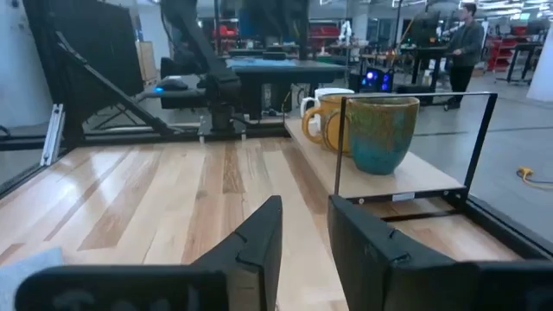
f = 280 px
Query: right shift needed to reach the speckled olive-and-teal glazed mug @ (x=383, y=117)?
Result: yes
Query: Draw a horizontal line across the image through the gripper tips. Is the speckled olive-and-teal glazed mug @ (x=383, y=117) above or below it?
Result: In the image, the speckled olive-and-teal glazed mug @ (x=383, y=117) is above the gripper tips.
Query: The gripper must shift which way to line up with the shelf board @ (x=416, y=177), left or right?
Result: Should be right.
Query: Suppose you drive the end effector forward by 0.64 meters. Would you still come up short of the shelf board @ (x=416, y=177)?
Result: no
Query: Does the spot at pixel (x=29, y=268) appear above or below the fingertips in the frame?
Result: The spot at pixel (x=29, y=268) appears below the fingertips in the frame.
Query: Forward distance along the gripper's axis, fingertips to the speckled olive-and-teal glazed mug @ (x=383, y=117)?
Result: 29.2 centimeters forward.
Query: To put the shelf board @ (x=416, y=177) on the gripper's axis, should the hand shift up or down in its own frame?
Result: You'd move down.
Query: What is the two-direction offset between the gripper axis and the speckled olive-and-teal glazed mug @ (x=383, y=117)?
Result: Go 13.7 centimeters right and 3.0 centimeters down.
